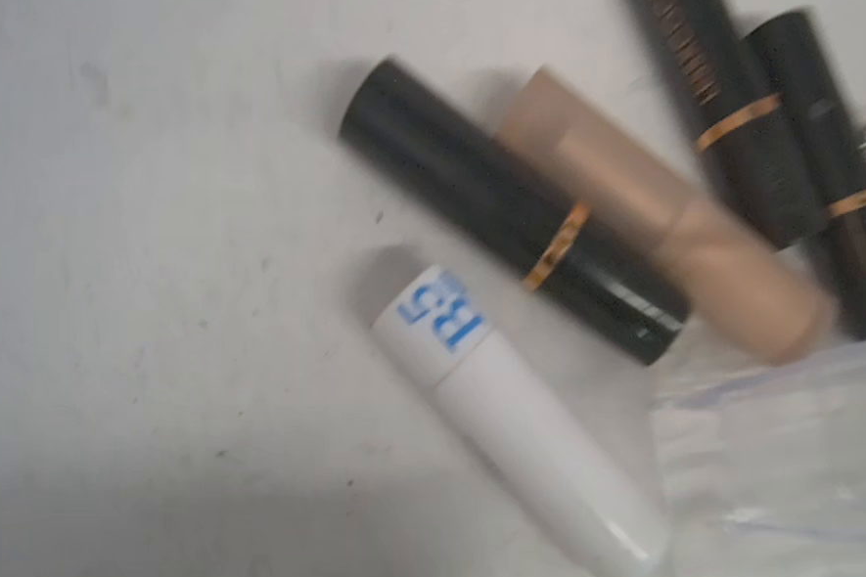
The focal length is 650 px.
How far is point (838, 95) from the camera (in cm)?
17.2
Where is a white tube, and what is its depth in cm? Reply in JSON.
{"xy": [506, 427], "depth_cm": 13.0}
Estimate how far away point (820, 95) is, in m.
0.170
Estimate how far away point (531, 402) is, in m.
0.131
